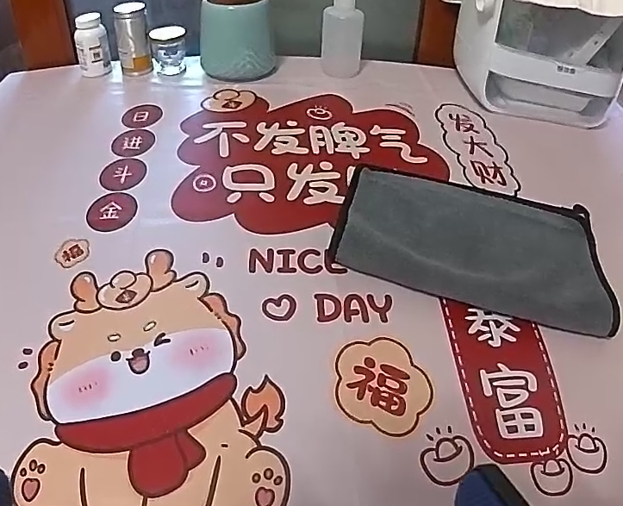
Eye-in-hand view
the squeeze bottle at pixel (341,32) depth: 746 mm.
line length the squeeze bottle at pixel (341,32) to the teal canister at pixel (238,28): 154 mm.
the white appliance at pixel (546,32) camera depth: 672 mm.
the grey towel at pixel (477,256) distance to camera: 519 mm.
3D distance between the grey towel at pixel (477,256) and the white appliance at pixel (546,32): 402 mm.
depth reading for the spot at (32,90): 747 mm.
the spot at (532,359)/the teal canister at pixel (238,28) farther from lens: The teal canister at pixel (238,28).
